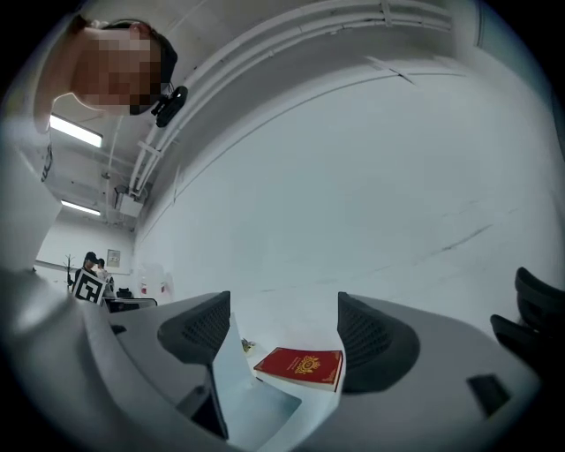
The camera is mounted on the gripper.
pixel 166,187 vs pixel 223,238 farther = pixel 166,187
true distance pixel 259,346 to pixel 172,169 (centimeters) = 247.4
pixel 172,169 depth estimate (centimeters) = 165.0
pixel 194,222 depth (centimeters) = 95.4
pixel 259,171 distance to camera (centimeters) = 72.7
farther from viewpoint pixel 259,346 vs pixel 227,116 = pixel 227,116
